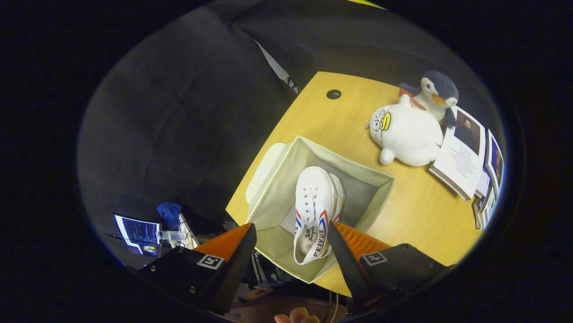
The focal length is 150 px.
Of the two, the white plush duck at 408,135 and the point at 209,70, the farther is the point at 209,70.
The camera sees the wooden table at 411,210 at a depth of 26.2 cm.
The open beige fabric storage box at 269,189 and the white plush duck at 408,135 are 31.8 cm apart.
